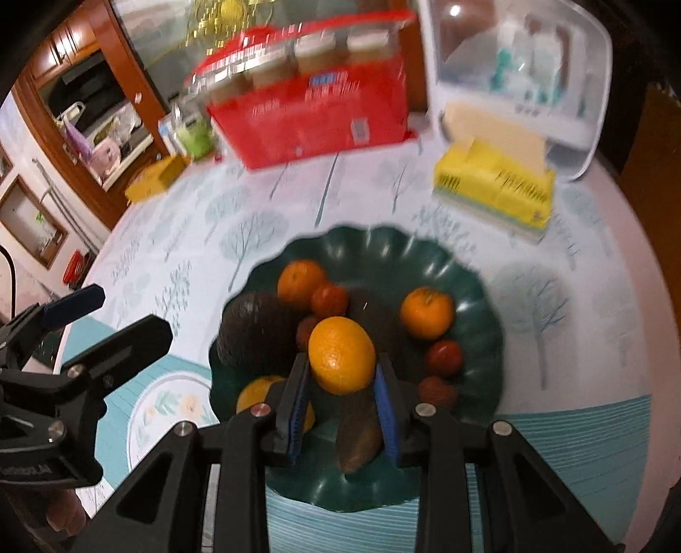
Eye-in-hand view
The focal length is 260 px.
| farther from lens, pixel <152, 440> or the orange @ <341, 355> | pixel <152, 440> |
| closer to viewer pixel <150, 152> vs the avocado @ <255, 332> | avocado @ <255, 332> |
| depth reading for the dark green plate @ <476, 297> (millimetres) | 185 |
| depth reading for pixel <334, 478> (millimetres) | 151 |
| pixel <223, 178> distance from viewpoint (millimetres) | 420 |
| depth to pixel <227, 344> (millimetres) | 181 |
| distant one of pixel <327, 370>, pixel <464, 215> | pixel <464, 215> |
